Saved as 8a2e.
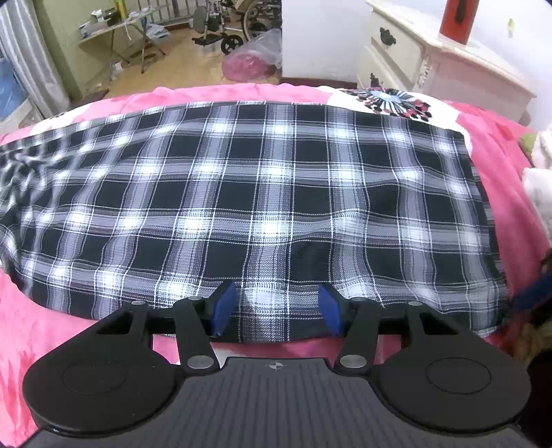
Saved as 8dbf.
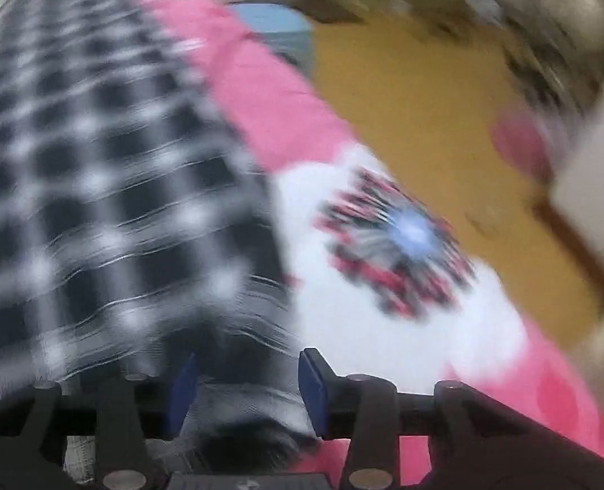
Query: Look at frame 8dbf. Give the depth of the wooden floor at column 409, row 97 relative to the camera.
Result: 53.7 inches
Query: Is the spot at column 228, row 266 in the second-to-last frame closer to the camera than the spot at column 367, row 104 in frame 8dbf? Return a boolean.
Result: true
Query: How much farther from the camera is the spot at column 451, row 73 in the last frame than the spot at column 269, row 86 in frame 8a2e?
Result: 50.4 inches
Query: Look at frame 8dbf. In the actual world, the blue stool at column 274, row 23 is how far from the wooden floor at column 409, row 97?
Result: 22.8 inches
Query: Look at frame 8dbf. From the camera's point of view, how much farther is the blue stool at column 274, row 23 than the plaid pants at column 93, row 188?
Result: 29.7 inches
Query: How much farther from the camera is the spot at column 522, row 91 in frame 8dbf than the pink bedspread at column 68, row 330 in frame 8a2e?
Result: 58.9 inches
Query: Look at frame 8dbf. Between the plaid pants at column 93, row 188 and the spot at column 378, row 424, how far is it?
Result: 9.6 inches
